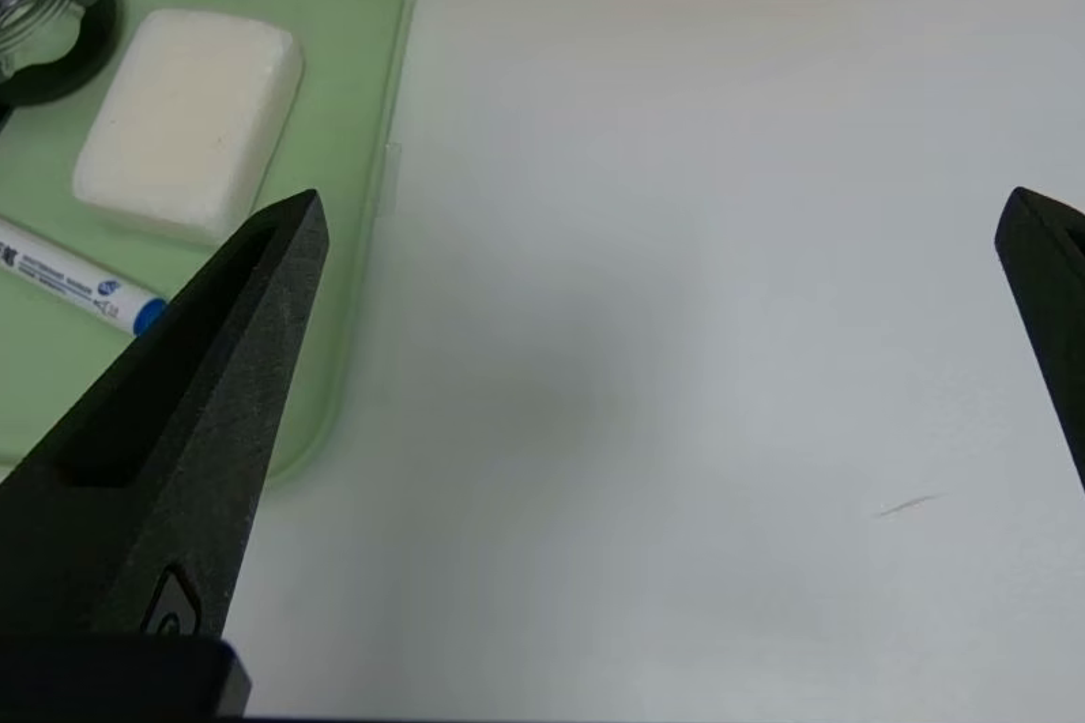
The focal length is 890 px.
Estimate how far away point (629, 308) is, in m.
0.33
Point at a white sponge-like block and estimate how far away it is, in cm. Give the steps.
Pixel: (198, 102)
Opposite edges: (146, 229), (231, 16)
Size in the image = sqrt((231 - 146)^2 + (229 - 16)^2) = 229 px
Physical size: about 8.6 cm
Distance from the camera = focal length * physical size / size in the image = 890 * 8.6 / 229 = 33.4 cm
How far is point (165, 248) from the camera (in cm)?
33.2
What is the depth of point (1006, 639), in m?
0.28
